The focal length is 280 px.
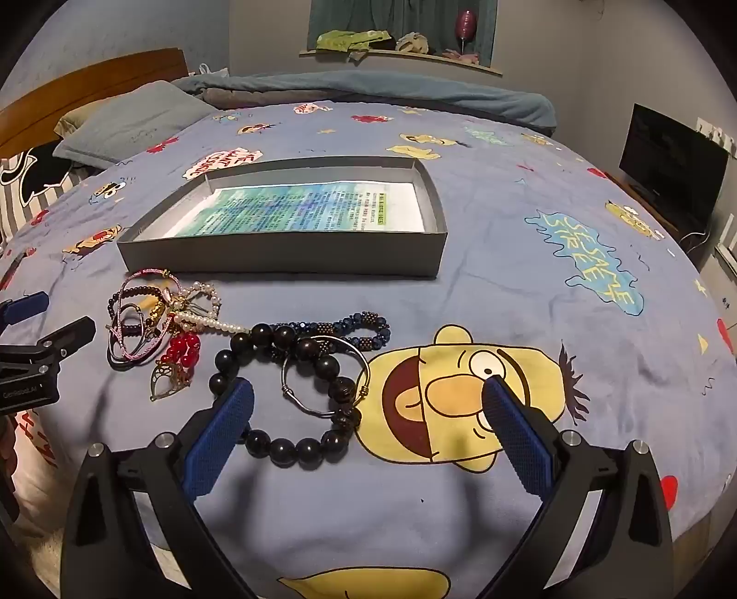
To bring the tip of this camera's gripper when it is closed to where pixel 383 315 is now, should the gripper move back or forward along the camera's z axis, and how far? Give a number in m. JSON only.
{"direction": "forward", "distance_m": 0.050}

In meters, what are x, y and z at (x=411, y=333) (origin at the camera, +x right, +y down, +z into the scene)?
(0.029, 0.019, 0.171)

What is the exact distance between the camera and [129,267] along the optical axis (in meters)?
0.208

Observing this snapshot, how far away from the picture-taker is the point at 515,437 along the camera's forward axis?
76 mm

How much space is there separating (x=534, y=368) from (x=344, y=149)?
18.27 inches

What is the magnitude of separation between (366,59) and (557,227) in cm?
227.3

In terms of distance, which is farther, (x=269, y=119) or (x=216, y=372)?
(x=269, y=119)

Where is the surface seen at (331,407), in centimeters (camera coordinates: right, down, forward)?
(-1.8, 5.7, 14.6)

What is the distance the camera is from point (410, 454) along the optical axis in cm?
12.9

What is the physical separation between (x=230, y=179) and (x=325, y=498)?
15.06 inches

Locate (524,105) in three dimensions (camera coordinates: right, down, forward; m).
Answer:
(0.685, -0.842, 0.852)

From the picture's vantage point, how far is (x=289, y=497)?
11.3 cm

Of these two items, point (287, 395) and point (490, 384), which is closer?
point (490, 384)

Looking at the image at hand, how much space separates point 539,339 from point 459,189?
0.241 m

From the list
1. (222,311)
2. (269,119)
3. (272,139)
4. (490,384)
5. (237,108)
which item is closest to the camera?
(490,384)

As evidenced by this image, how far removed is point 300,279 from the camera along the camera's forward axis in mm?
201

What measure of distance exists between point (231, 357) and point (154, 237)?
207mm

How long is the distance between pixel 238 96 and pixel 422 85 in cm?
82.0

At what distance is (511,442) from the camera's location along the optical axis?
0.079 meters

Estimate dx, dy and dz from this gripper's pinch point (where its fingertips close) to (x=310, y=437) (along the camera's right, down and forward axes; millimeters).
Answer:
(-29, 33, 2)

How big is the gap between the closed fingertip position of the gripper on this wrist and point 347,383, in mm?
15

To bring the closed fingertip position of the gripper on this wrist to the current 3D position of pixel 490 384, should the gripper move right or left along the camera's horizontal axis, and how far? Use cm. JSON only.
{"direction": "right", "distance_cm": 5.0}

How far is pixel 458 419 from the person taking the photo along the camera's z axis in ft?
0.452

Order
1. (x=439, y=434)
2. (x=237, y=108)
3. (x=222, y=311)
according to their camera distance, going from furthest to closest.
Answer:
(x=237, y=108) → (x=222, y=311) → (x=439, y=434)

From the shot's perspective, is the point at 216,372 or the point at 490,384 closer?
the point at 490,384

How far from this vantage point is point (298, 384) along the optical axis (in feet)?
0.502

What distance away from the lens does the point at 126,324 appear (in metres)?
0.180
